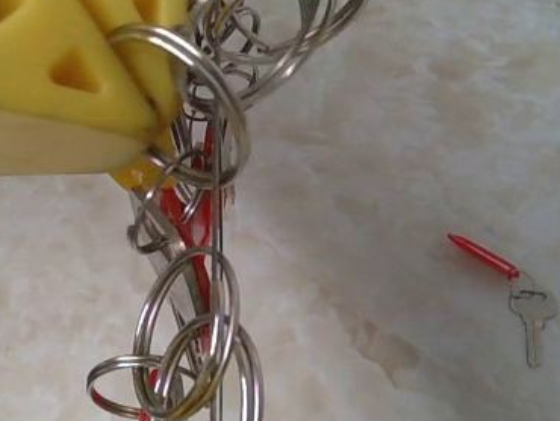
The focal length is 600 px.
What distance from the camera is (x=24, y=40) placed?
59 millimetres

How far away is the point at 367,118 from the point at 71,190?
238 millimetres

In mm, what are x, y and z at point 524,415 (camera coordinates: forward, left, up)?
(324, -129, -109)

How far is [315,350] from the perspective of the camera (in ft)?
1.156

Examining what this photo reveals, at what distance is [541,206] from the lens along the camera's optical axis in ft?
1.384

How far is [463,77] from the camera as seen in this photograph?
1.701 feet

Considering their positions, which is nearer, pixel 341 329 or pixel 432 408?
pixel 432 408

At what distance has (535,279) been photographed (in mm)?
382

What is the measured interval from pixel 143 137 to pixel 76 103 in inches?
0.42

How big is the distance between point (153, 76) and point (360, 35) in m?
0.521

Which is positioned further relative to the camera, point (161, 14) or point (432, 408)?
point (432, 408)

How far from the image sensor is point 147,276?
0.391m

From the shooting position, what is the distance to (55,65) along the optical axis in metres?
0.062

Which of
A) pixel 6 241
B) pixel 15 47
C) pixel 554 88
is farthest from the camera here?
pixel 554 88

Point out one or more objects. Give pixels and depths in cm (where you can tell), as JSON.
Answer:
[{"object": "red-tagged key", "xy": [530, 317], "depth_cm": 36.4}, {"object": "keyring", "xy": [217, 241]}, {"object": "red tag", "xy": [205, 277]}]

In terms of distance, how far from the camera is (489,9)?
0.585 metres

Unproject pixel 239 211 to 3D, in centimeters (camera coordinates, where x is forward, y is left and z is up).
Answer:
(42.7, 2.9, -0.1)

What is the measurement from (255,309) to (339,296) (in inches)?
2.12
